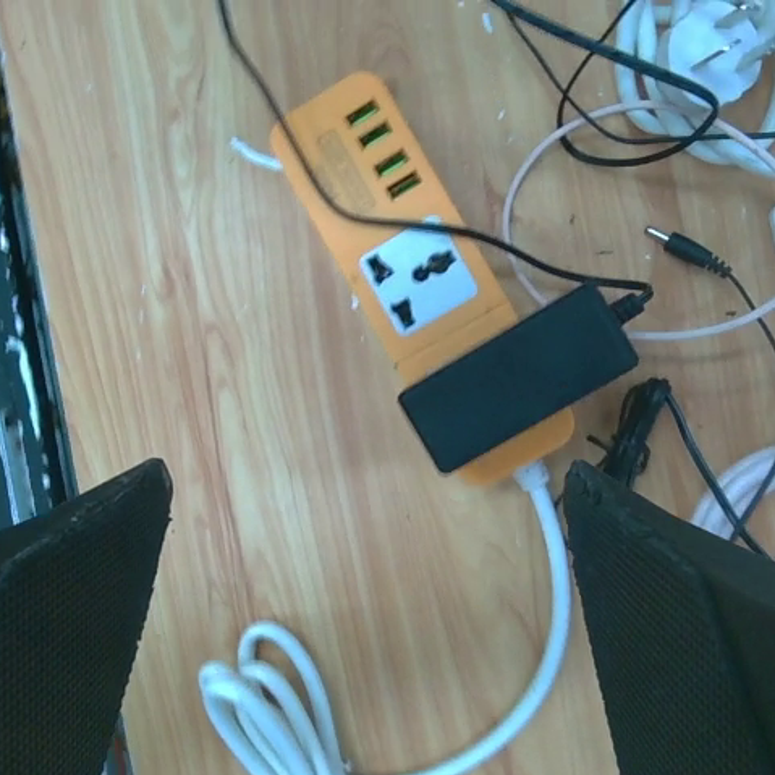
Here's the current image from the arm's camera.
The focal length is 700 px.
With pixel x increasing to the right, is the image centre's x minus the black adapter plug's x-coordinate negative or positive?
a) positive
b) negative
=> b) negative
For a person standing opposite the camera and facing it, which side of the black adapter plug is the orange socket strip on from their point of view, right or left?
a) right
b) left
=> a) right
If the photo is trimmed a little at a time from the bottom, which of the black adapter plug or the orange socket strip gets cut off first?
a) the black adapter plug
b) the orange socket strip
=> a) the black adapter plug
